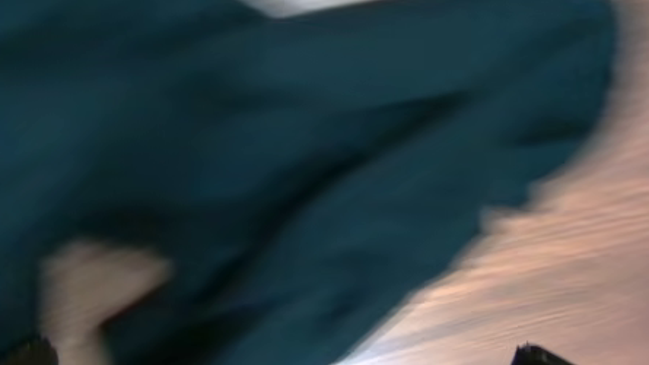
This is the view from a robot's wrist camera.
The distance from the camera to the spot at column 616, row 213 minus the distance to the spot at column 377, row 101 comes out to 0.07 m.
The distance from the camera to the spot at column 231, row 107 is 0.31 m.
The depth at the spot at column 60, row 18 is 0.30 m.
